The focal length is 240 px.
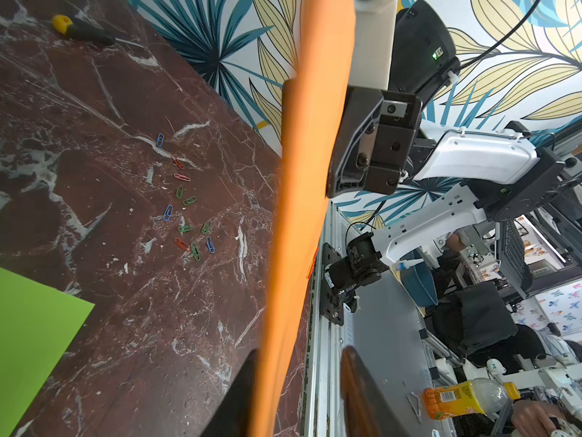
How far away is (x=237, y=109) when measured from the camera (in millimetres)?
705

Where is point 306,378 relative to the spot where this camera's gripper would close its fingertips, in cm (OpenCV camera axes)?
(2.3, 20.4, 32.1)

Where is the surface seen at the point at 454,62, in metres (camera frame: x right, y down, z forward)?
(0.149, -0.133, 0.214)

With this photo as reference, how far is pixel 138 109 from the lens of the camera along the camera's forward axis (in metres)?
0.434

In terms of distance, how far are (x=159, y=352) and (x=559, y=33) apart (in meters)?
0.922

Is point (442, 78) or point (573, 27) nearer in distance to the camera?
point (442, 78)

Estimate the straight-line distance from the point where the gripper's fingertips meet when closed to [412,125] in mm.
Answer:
169

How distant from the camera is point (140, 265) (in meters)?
0.314

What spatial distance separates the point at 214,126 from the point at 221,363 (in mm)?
453

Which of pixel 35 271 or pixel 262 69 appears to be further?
pixel 262 69

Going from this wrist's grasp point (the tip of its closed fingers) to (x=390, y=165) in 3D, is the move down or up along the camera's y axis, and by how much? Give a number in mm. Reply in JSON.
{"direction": "up", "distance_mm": 90}

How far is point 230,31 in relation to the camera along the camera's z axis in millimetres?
601

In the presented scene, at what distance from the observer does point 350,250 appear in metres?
0.539

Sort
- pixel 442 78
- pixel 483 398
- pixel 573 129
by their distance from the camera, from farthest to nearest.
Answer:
1. pixel 573 129
2. pixel 483 398
3. pixel 442 78

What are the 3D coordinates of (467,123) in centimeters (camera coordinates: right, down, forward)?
(47.8, -23.9, 63.7)

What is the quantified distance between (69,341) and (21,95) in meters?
0.284

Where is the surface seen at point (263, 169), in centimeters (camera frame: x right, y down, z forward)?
(-6.8, -11.8, 63.2)

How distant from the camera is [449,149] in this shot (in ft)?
0.965

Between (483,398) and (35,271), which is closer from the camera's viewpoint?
(35,271)

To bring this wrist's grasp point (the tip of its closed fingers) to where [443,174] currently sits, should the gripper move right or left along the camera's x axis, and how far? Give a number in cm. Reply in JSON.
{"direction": "right", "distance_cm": 20.1}

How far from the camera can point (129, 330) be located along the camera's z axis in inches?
10.79

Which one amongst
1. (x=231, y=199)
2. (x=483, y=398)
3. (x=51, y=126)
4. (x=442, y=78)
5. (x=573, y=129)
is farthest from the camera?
(x=573, y=129)

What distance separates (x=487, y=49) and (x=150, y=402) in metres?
0.846

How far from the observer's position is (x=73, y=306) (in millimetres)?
252

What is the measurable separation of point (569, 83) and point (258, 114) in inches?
30.38

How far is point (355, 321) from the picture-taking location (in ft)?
1.940

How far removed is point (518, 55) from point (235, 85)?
26.90 inches
